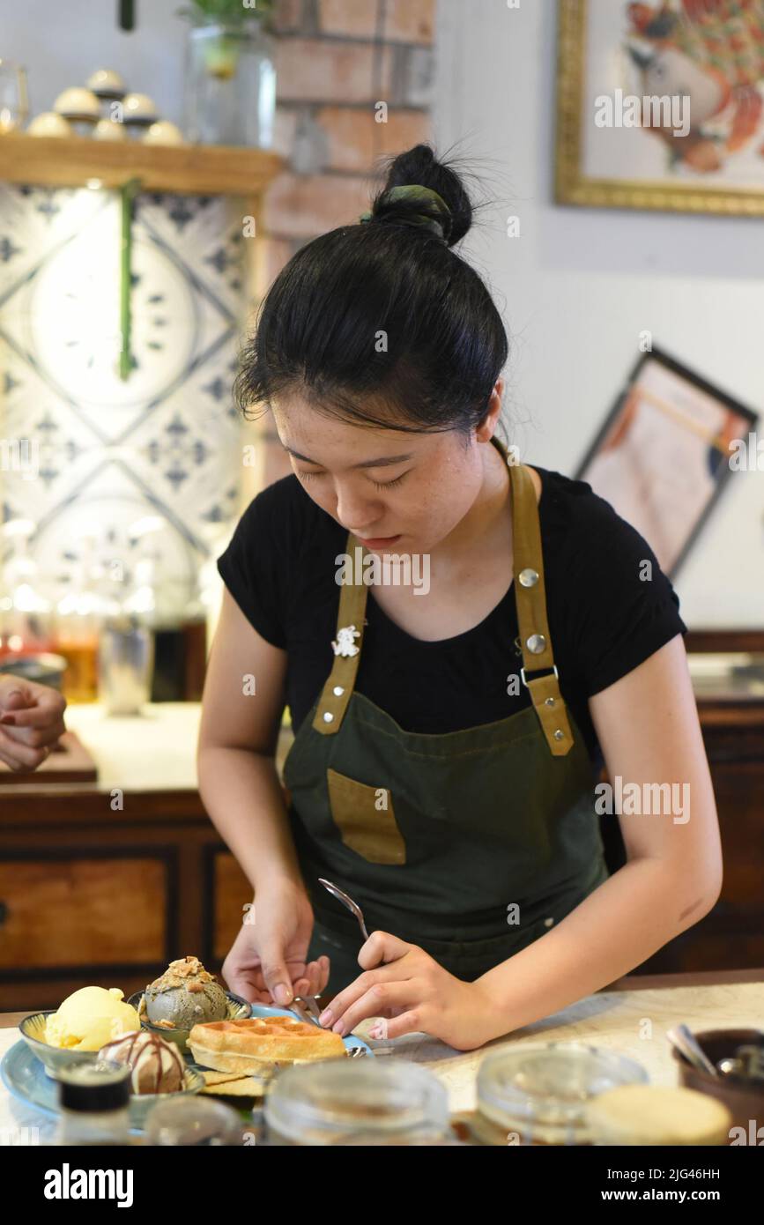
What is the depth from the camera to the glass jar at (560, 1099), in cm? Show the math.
Opposite edges: (474, 1081), (646, 1081)
Physical span across the line of sight ~ 11.2 cm
Span in the image = 646 - 474 = 172 px
Focal length ~ 1300 px
Distance from the camera = focal length * physical span / span in the image = 1300 * 11.2 / 172 = 84.7 cm
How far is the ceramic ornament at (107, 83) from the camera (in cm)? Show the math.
Opposite edges: (86, 86), (126, 86)
Physical span across the line of sight ~ 8.9 cm
Span in the image = 126 - 86 = 40 px
Distance from the camera = focal length * physical span / span in the image = 1300 * 8.9 / 40 = 289.2 cm
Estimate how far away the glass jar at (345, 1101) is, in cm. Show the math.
Opposite edges: (264, 1101), (449, 1101)
Physical span across the line of sight ~ 11.3 cm
Span in the image = 449 - 264 = 185 px
Distance from the camera = focal length * physical span / span in the image = 1300 * 11.3 / 185 = 79.4 cm
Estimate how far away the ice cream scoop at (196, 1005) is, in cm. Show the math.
Opposite edges: (147, 1029), (209, 971)
Physical span across the line of sight ~ 8.4 cm
Span in the image = sqrt((209 - 147)**2 + (1029 - 971)**2) = 85 px
Distance from the camera = focal length * physical span / span in the image = 1300 * 8.4 / 85 = 128.5 cm
